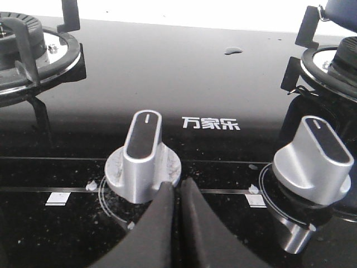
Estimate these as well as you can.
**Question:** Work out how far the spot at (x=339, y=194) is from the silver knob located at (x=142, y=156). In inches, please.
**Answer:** The direct distance between the spot at (x=339, y=194) and the silver knob located at (x=142, y=156) works out to 4.2 inches.

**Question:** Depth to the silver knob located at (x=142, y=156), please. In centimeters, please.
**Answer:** The silver knob located at (x=142, y=156) sits 13.7 centimeters from the camera.

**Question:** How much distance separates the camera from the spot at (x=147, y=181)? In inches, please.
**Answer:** Along the camera's viewing axis, the spot at (x=147, y=181) is 5.6 inches out.

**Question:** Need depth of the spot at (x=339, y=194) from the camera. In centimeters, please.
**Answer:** In this image, the depth of the spot at (x=339, y=194) is roughly 15.0 centimeters.

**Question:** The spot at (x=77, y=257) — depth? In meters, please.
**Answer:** From the lens, the spot at (x=77, y=257) is about 0.136 meters away.

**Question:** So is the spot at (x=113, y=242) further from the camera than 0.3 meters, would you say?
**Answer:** no

